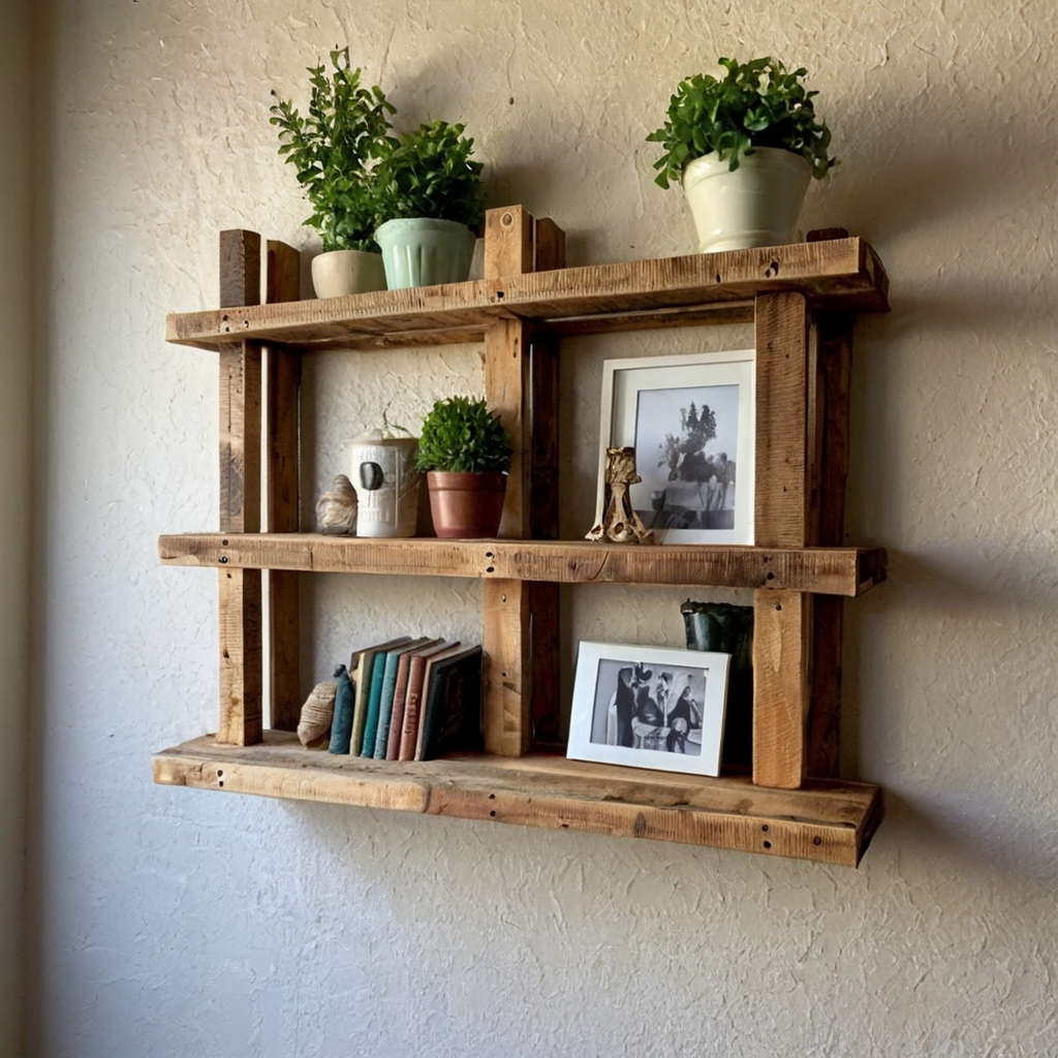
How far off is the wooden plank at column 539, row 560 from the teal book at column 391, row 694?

34 centimeters or so.

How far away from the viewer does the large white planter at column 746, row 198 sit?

It's 198 centimeters away.

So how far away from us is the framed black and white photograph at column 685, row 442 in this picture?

About 215 centimeters from the camera.

